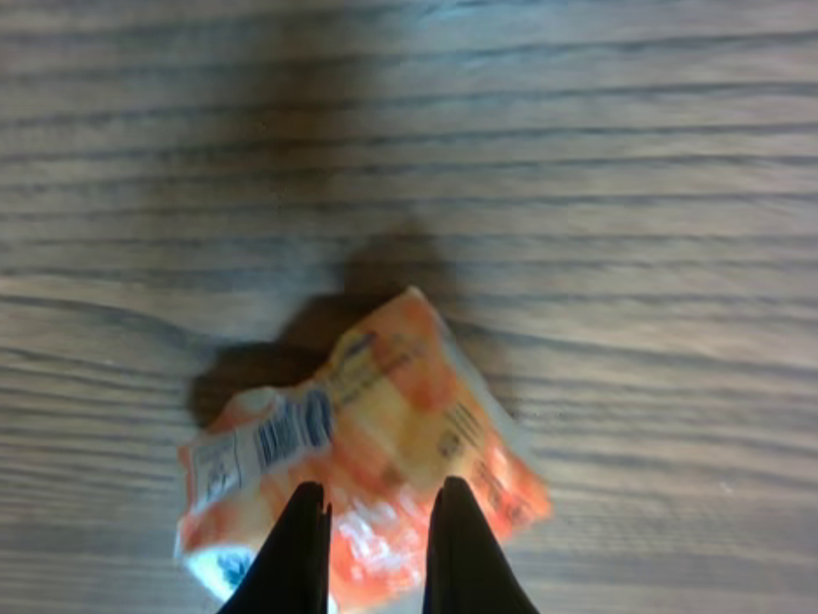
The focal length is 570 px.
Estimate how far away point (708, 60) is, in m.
0.11
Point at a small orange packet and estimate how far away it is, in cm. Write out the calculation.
Location: (392, 424)
Edge pixels: (283, 388), (406, 588)
Size in the image = √((406 − 283)² + (588 − 388)²) = 235 px
Actual size ≈ 4.8 cm
Distance = focal length × actual size ÷ size in the image = 570 × 4.8 ÷ 235 = 11.6 cm
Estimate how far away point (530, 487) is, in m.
0.11
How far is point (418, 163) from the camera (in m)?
0.12
